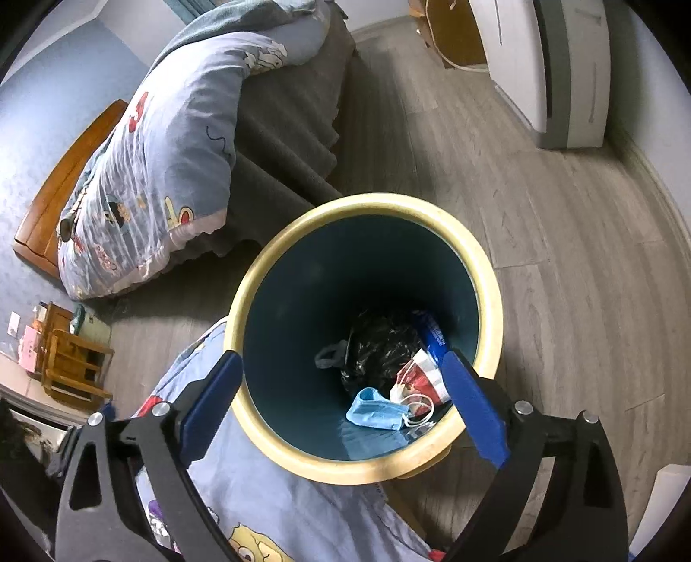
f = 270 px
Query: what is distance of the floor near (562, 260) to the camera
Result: 14.3 inches
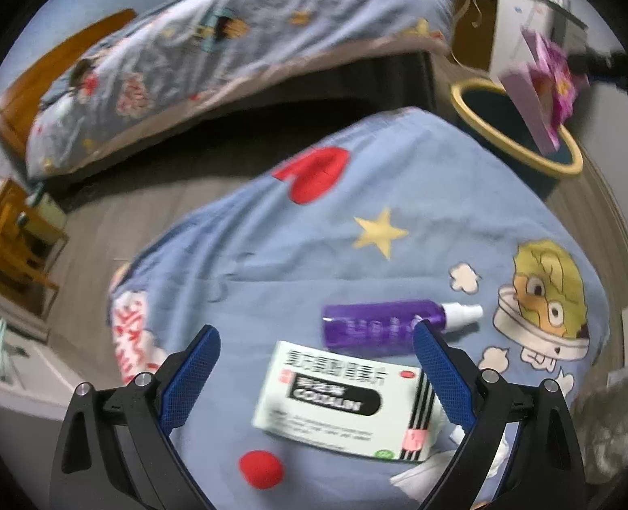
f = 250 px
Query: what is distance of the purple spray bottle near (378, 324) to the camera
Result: 6.4 inches
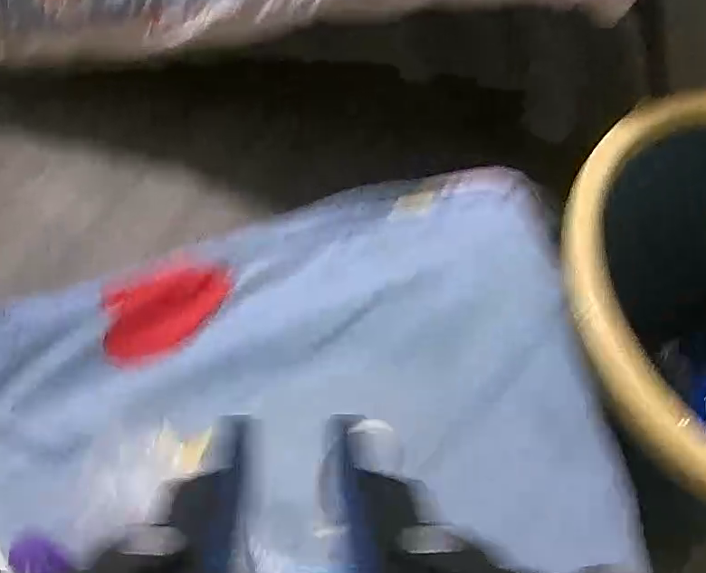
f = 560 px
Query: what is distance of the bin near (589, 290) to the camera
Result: 9.5 inches
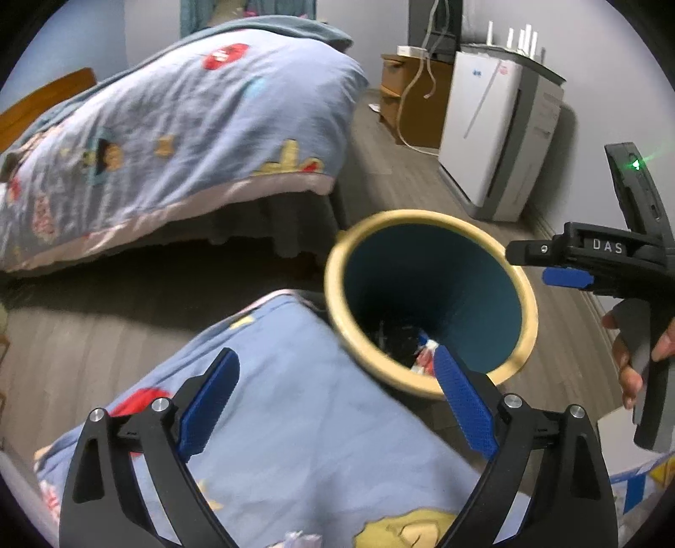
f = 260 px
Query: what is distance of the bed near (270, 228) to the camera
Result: 18.1 inches
